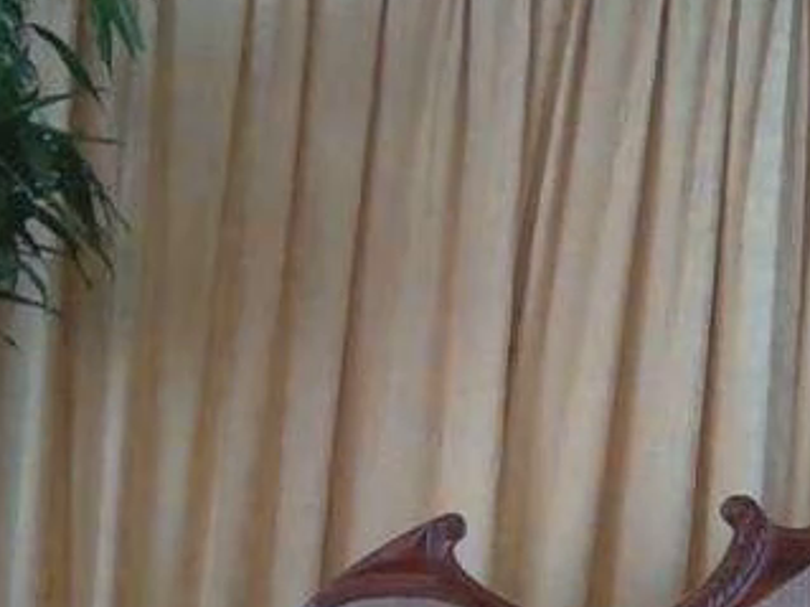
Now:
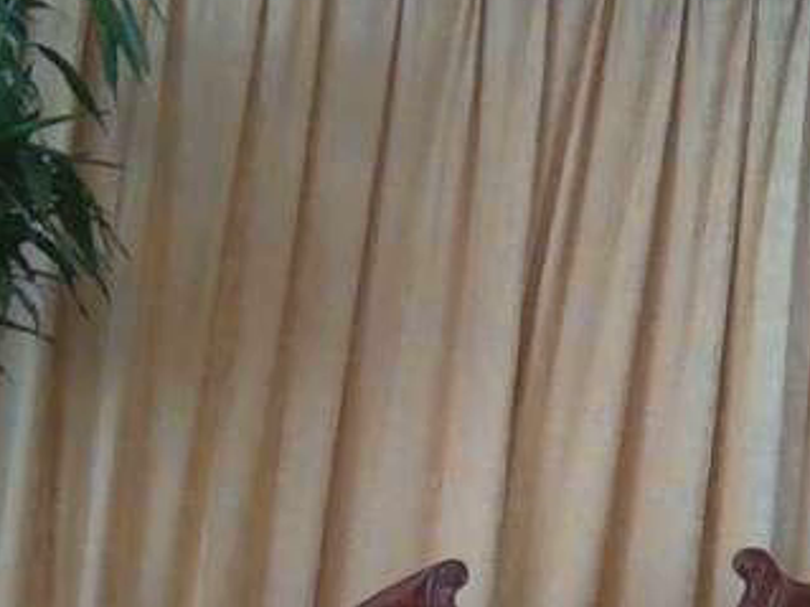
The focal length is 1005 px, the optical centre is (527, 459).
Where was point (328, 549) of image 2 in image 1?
[334, 508]
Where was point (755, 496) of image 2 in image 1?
[745, 445]
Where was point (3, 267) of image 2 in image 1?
[10, 244]
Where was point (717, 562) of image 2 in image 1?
[708, 509]
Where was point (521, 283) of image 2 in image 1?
[513, 244]
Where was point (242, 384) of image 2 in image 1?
[245, 351]
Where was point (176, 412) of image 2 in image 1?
[182, 380]
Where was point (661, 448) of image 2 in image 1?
[653, 402]
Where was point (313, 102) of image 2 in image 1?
[304, 71]
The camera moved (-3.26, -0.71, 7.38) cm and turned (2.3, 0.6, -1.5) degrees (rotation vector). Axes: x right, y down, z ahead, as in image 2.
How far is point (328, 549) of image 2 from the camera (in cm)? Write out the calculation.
Match in image 1: (334, 508)
Lens distortion: small
Corrected for the turn = (334, 508) rotated by (-2.3, -0.6, 1.5) degrees = (321, 543)
Disparity in x = 321 - 328 = -7 px, too small to triangulate
Depth: about 235.4 cm
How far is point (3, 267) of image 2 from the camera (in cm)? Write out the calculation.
Match in image 1: (10, 244)
Lens distortion: small
Corrected for the turn = (10, 244) rotated by (-2.3, -0.6, 1.5) degrees = (6, 271)
Disparity in y = 271 - 267 = 4 px, too small to triangulate
Depth: about 184.9 cm
